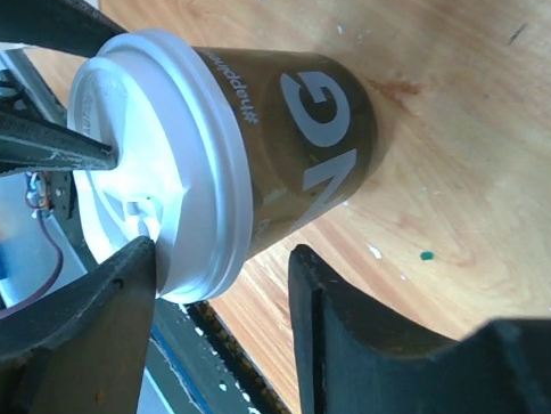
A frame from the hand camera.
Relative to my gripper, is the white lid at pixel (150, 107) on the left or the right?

That's left.

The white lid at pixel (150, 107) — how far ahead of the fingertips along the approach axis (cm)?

Something like 1.8 cm.

